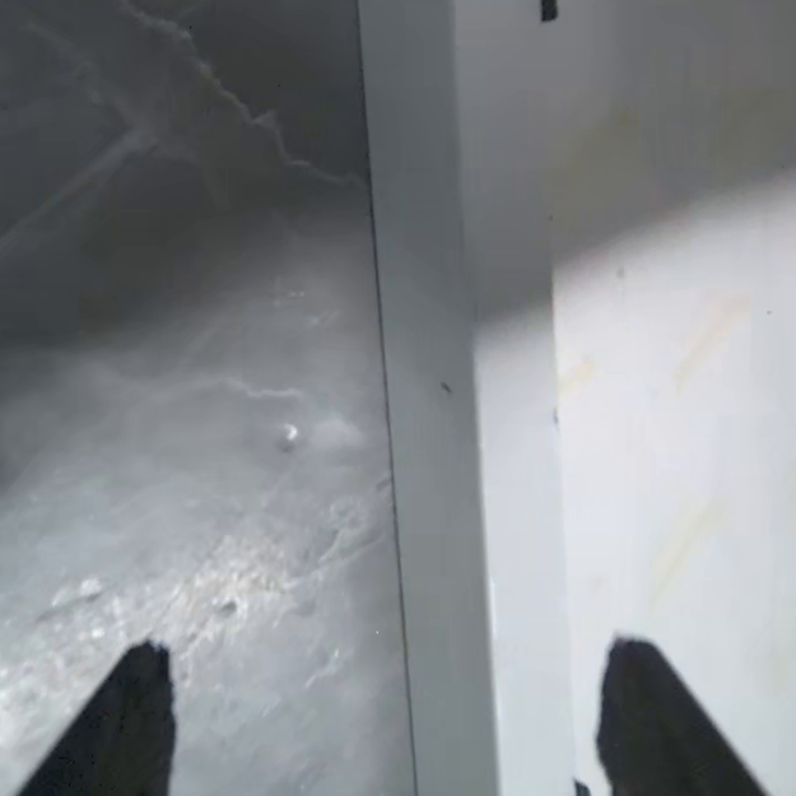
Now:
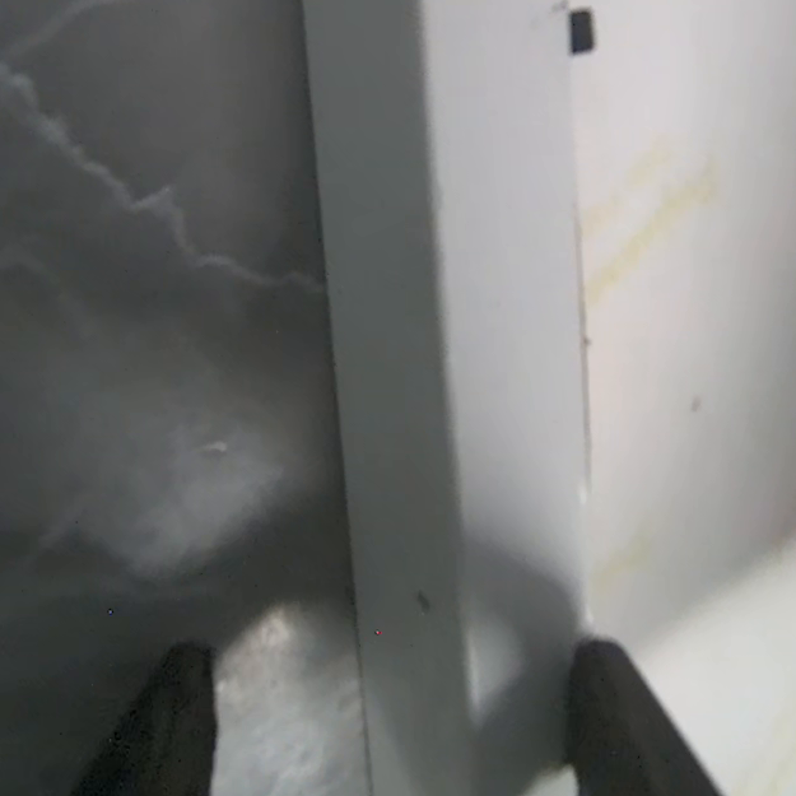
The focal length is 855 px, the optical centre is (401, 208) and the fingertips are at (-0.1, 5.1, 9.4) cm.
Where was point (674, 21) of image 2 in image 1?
[607, 3]
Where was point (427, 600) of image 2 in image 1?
[449, 387]
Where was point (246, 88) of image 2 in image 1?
[321, 44]
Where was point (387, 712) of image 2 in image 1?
[410, 490]
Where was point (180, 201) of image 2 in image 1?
[279, 121]
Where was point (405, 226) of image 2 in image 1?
[435, 131]
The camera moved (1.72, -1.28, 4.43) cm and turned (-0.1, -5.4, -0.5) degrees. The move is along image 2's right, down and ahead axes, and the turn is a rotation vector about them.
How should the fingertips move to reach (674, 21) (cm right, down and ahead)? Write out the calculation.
Same point in image 1: (607, 3)
Lens distortion: small, but non-square pixels can throw off triangulation
Estimated depth ≈ 9.6 cm
Right of the camera = (x − centre x) × depth ÷ focal length = (674 − 401) × 9.6 ÷ 855 = 3.1 cm
Down from the camera = (y − centre y) × depth ÷ focal length = (21 − 208) × 9.6 ÷ 855 = -2.1 cm
Offset = (right, down, depth) − fingertips = (3.1, -2.1, 9.6) − (-0.1, 5.1, 9.4) = (3.2, -7.2, 0.2) cm
Would the fingertips close on that exact spot? no
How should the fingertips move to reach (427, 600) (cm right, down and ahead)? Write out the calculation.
Same point in image 1: (449, 387)
Lens distortion: small
Without the rotation = (449, 387) rotated by (0.1, 5.4, 0.5) degrees = (529, 388)
Shift in y = 388 − 600 = -212 px
Pixels from centre = 388 − 208 = 180 px
Depth = (focal length × move down − pixels from centre × move ahead) ÷ shift = (855 × (-1.28) − 180 × 4.43) ÷ (-212) = (-1094.4 − 797.4) ÷ (-212) = -1891.8 ÷ (-212) = 8.9 cm
Right of the camera ≈ 0.3 cm
Down from the camera ≈ 3.8 cm
Offset = (right, down, depth) − fingertips = (0.3, 3.8, 8.9) − (-0.1, 5.1, 9.4) = (0.4, -1.3, -0.5) cm
Would the fingertips close on that exact spot? maybe
